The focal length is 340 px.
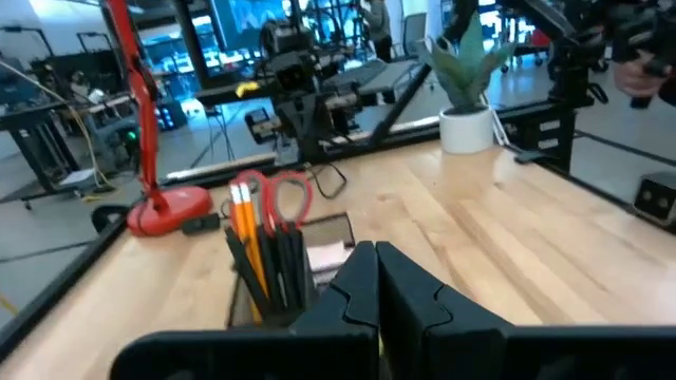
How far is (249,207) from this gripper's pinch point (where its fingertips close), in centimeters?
20.5

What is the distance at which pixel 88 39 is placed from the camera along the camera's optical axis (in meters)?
4.611

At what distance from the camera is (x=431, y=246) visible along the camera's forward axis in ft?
1.374

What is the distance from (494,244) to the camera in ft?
1.305

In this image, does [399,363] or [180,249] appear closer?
[399,363]

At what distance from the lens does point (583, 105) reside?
771 mm

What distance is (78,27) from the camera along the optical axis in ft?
14.787

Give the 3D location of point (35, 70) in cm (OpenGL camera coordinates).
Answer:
(-341.8, 138.9, -379.4)

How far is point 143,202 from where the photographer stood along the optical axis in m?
0.647

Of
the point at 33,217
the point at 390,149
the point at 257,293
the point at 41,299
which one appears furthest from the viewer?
the point at 33,217

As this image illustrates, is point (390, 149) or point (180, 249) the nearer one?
point (180, 249)

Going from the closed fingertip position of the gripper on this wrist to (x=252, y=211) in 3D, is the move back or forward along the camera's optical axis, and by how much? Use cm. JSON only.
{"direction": "forward", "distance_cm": 18.5}

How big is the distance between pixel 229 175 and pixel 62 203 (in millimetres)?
4047

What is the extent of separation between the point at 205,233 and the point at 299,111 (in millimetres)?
251

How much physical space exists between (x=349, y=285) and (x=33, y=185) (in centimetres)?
527.1

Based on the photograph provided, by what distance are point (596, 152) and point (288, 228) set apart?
2.754m

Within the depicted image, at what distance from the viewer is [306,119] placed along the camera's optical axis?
0.494 metres

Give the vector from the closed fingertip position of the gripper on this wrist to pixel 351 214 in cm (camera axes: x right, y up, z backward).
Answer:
(0.6, -1.3, -41.9)

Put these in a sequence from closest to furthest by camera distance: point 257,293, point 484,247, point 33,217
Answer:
point 257,293
point 484,247
point 33,217

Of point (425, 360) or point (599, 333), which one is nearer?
point (599, 333)

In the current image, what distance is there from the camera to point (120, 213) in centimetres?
65.4

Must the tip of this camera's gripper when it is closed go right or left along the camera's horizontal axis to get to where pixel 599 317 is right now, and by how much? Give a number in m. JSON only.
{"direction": "right", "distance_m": 0.209}

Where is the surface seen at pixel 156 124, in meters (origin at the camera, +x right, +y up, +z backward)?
(-0.266, 0.102, -0.493)

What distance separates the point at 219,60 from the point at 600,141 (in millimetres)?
2630

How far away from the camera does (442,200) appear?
20.33 inches

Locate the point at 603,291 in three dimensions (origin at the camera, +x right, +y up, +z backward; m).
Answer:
(0.240, -0.089, -0.309)

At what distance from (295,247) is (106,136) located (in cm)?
498.5
